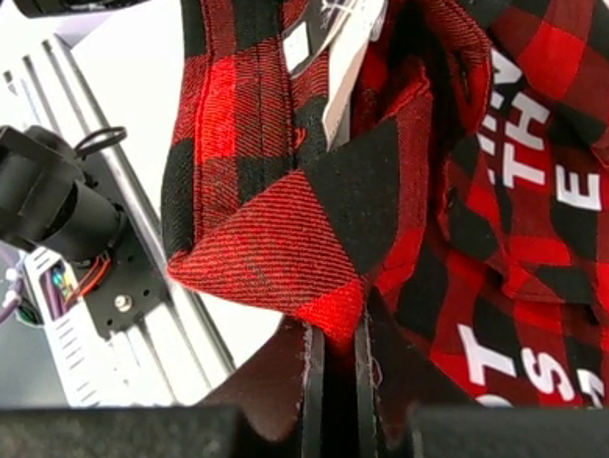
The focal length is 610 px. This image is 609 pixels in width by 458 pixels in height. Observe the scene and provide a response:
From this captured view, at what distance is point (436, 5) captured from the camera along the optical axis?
6.74 inches

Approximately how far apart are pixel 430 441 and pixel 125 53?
698 millimetres

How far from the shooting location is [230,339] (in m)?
0.482

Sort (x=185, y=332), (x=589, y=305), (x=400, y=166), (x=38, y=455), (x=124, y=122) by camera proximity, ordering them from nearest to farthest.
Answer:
(x=38, y=455), (x=400, y=166), (x=589, y=305), (x=185, y=332), (x=124, y=122)

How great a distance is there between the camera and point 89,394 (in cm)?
51.3

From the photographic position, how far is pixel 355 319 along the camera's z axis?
113 mm

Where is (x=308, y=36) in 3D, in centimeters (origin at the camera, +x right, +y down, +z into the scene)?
(0.1, -4.7, 14.8)

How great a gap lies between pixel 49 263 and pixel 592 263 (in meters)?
0.475

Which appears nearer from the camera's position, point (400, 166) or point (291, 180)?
point (291, 180)

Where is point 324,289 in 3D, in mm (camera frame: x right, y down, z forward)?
(4, 11, 111)

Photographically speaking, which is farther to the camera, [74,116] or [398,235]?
[74,116]

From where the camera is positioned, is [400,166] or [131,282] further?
[131,282]

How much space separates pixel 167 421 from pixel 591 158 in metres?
0.405

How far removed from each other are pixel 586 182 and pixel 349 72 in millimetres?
307

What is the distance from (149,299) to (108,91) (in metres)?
0.262

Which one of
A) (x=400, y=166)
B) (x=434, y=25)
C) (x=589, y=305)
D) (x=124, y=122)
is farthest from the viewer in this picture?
(x=124, y=122)

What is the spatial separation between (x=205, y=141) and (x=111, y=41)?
0.612 metres

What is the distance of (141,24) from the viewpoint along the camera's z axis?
0.688m

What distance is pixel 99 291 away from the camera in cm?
54.3

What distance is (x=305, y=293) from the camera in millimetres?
110

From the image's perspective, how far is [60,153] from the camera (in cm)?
47.9

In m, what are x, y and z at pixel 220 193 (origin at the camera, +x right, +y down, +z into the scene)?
(-0.019, -0.008, 0.140)

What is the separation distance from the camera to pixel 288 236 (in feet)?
0.366
